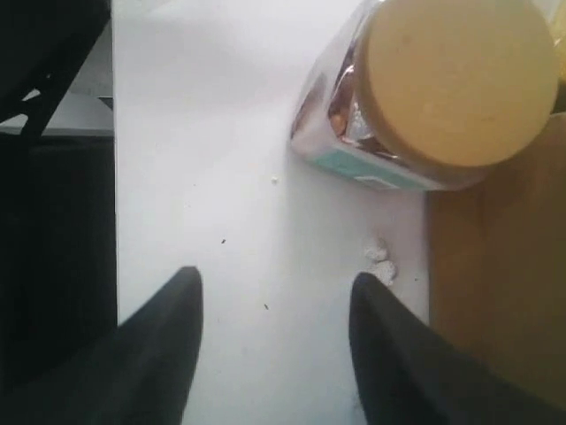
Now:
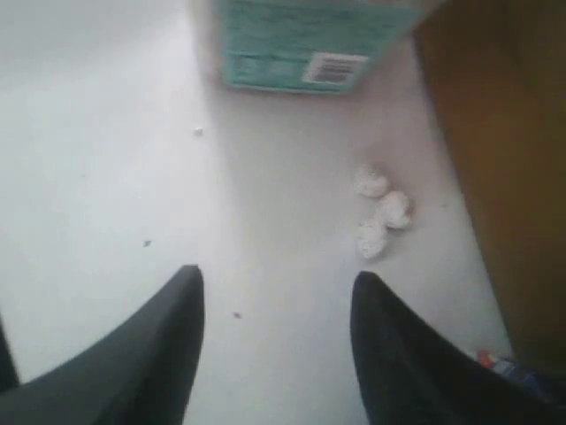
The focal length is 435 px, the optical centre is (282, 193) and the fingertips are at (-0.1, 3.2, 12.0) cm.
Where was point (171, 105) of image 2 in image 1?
[261, 159]
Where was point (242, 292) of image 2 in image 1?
[274, 292]
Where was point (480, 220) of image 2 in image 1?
[435, 296]
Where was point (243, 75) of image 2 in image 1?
[321, 163]
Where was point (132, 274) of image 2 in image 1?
[207, 258]
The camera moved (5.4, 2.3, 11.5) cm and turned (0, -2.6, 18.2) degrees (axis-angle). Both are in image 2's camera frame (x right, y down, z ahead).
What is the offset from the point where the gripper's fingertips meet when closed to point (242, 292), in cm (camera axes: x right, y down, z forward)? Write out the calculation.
Same point in image 1: (274, 292)
Lens distortion: small
Without the rotation = (274, 292) rotated by (0, 2.6, -18.2) degrees = (325, 287)
Parallax in x = 325 - 242 = 83 px
Pixels from centre = 325 - 282 = 43 px
Depth = (focal length * move right - pixels from centre * move ahead) / parallax = (435 * 5.4 - 43 * 11.5) / 83 = (2349 - 494.5) / 83 = 1854.5 / 83 = 22.3 cm
Right of the camera = (x - centre x) * depth / focal length = (242 - 282) * 22.3 / 435 = -2.1 cm
Down from the camera = (y - centre y) * depth / focal length = (292 - 193) * 22.3 / 435 = 5.1 cm
From the fingertips = (right, down, depth) - fingertips = (-2.1, 5.1, 22.3) - (-0.1, 3.2, 12.0) = (-2.0, 1.9, 10.3) cm
Is that point where the fingertips would close? no
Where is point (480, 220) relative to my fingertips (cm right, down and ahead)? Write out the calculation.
Same point in image 1: (435, 296)
Lens distortion: small, but the point shifts too little to triangulate reliably
Estimated depth ≈ 23.2 cm
Right of the camera = (x - centre x) * depth / focal length = (480 - 282) * 23.2 / 435 = 10.6 cm
Down from the camera = (y - centre y) * depth / focal length = (220 - 193) * 23.2 / 435 = 1.4 cm
From the fingertips = (right, down, depth) - fingertips = (10.6, 1.4, 23.2) - (-0.1, 3.2, 12.0) = (10.7, -1.8, 11.2) cm
Is that point where the fingertips would close? no
